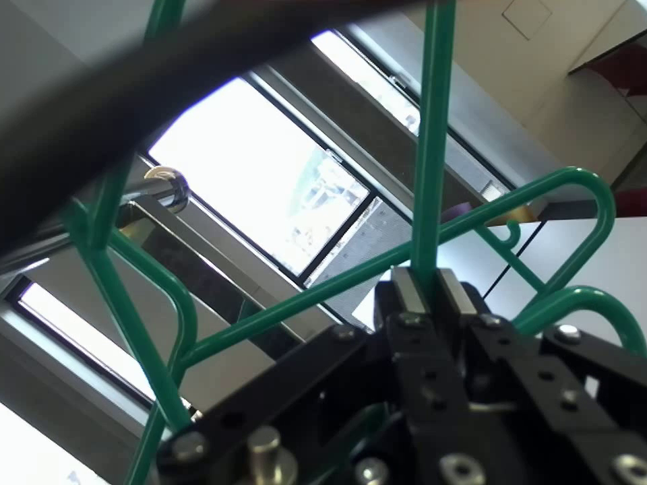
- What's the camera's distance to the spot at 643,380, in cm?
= 10.0
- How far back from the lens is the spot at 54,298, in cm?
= 323.4
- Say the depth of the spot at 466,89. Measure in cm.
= 300.8
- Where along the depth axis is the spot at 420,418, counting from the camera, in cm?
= 8.3
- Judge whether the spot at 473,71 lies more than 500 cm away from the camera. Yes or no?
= no
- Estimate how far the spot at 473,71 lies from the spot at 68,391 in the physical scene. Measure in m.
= 3.255
